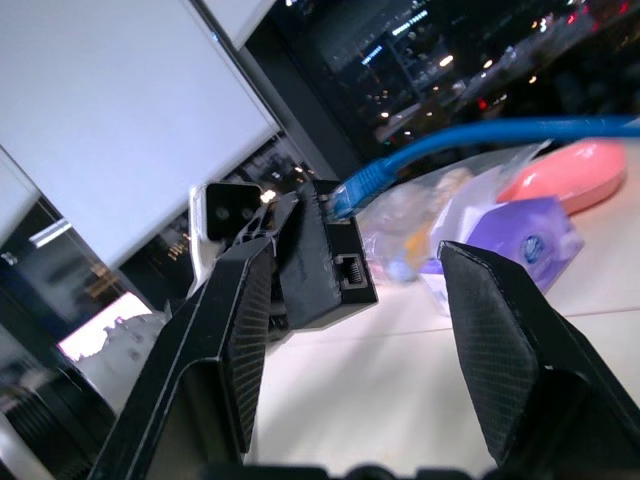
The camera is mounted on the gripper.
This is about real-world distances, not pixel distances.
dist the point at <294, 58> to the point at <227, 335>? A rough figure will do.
The distance is about 98 cm.

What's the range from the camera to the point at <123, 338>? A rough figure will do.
The camera is 23 cm from the point at <123, 338>.

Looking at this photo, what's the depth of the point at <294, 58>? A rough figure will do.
The point at <294, 58> sits about 93 cm away.

